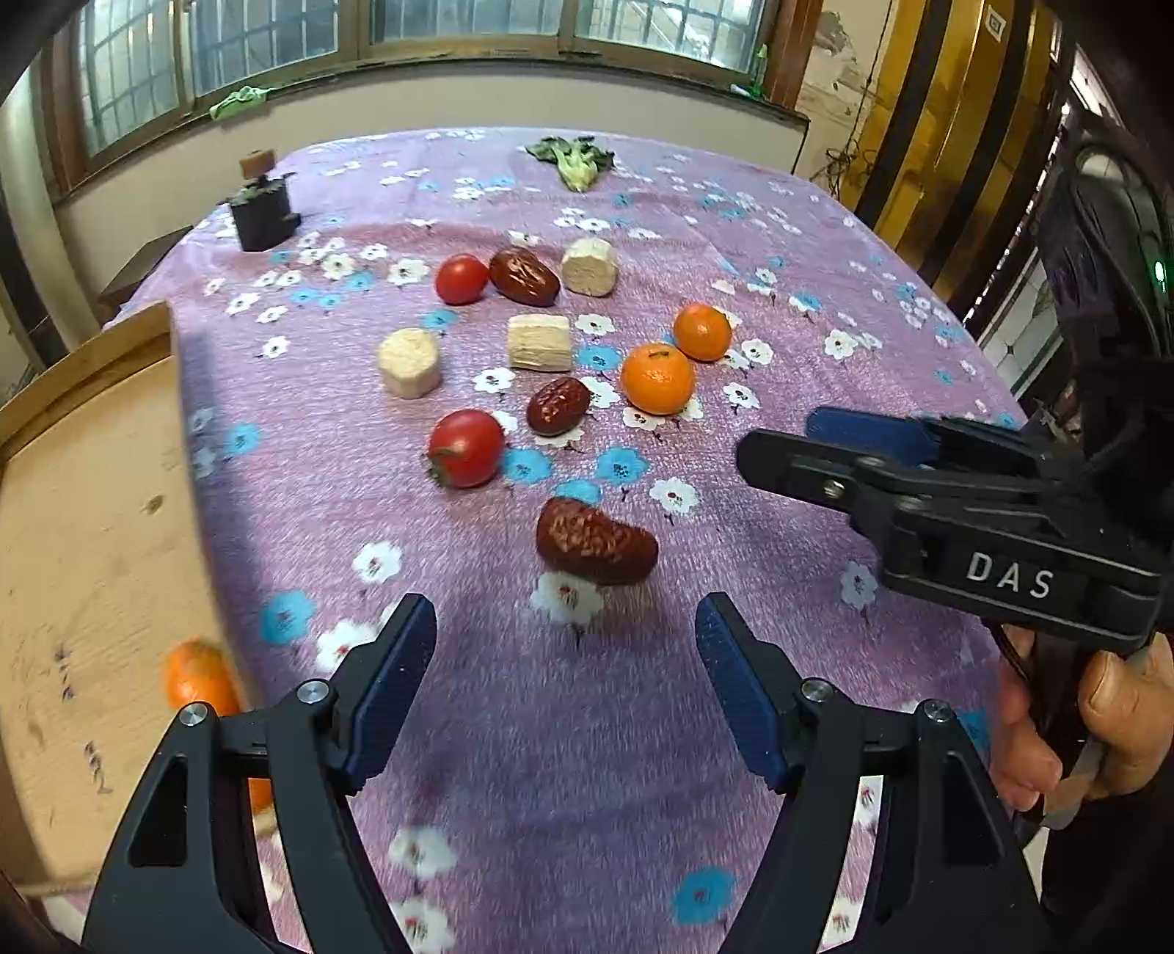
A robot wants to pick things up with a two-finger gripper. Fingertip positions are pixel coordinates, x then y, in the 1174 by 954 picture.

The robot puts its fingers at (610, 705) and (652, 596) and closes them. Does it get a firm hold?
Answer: No

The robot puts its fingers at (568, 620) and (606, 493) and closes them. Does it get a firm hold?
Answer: Yes

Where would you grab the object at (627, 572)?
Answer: [[569, 607], [610, 511]]

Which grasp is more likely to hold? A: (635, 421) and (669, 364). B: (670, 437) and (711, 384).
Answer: A

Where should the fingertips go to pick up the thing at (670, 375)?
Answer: [[598, 372], [707, 412]]

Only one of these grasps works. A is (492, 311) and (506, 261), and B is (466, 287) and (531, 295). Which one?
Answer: A

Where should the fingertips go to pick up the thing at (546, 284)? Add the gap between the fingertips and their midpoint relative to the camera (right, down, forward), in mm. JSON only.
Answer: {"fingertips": [[431, 285], [569, 299]], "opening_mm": 86, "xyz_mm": [-40, -115, 255]}

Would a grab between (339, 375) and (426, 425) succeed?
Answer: No

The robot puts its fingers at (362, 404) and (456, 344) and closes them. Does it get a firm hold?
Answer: Yes

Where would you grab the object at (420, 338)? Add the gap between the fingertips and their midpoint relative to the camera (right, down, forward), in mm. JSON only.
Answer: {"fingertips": [[362, 385], [462, 362]], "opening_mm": 52, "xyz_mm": [-75, -53, 210]}

